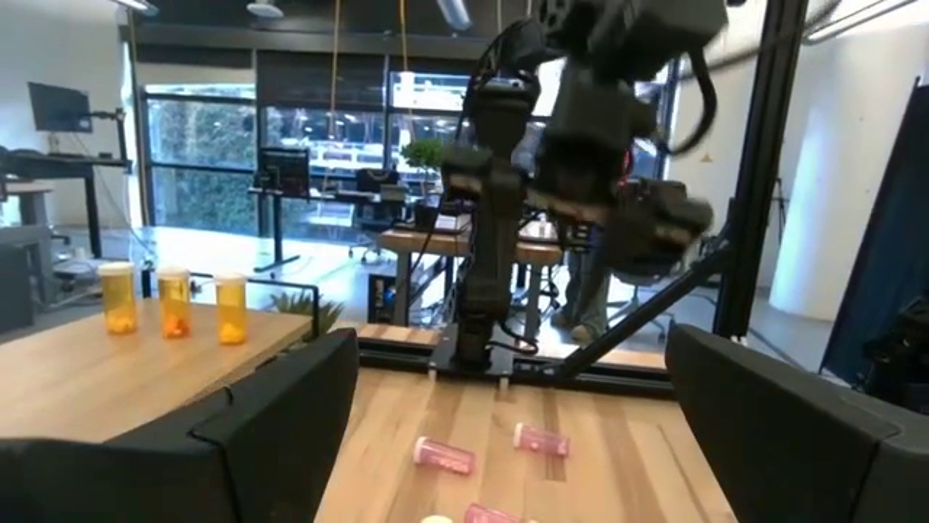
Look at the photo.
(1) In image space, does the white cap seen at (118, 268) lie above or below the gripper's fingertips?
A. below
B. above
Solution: B
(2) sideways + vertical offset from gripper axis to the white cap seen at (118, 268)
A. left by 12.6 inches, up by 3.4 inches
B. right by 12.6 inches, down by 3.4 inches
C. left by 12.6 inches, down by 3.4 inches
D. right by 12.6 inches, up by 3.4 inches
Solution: C
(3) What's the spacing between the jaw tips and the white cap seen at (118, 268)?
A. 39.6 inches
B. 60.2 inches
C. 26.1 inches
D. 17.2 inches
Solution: D
